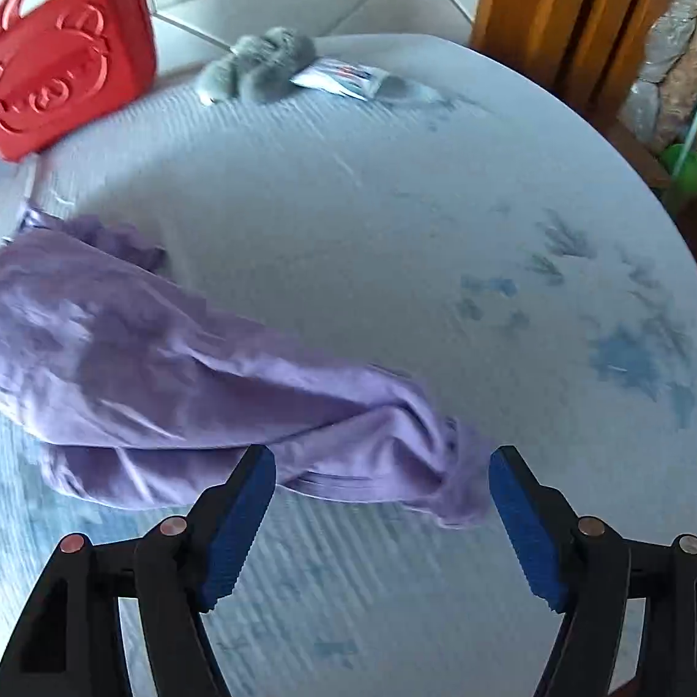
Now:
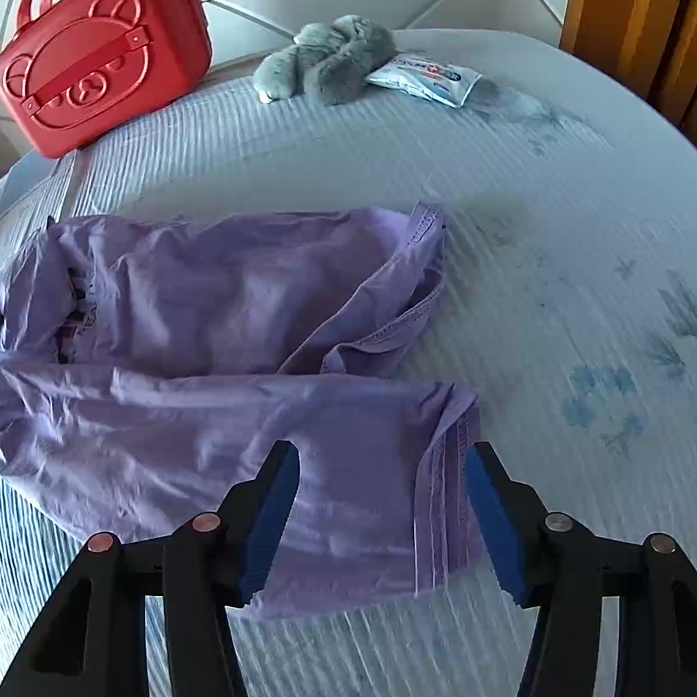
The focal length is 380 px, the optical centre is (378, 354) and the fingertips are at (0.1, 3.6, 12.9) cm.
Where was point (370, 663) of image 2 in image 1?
[326, 531]
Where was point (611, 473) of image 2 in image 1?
[504, 355]
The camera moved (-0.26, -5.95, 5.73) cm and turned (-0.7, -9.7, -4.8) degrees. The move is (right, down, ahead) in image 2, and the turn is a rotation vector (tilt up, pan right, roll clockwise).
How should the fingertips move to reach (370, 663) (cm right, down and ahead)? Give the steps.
Match in image 1: (326, 531)
Lens distortion: too large to triangulate
Depth by eye ≈ 14.8 cm
Right of the camera ≈ -0.4 cm
Down from the camera ≈ 16.0 cm
Offset = (right, down, depth) - fingertips = (-0.4, 16.0, 14.8) - (0.1, 3.6, 12.9) = (-0.5, 12.4, 1.9) cm
Between the fingers? no
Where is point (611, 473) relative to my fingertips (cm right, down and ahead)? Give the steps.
Match in image 1: (504, 355)
Lens distortion: too large to triangulate
Depth by eye ≈ 17.5 cm
Right of the camera ≈ 13.0 cm
Down from the camera ≈ 6.6 cm
Offset = (right, down, depth) - fingertips = (13.0, 6.6, 17.5) - (0.1, 3.6, 12.9) = (12.9, 3.0, 4.6) cm
Between the fingers? no
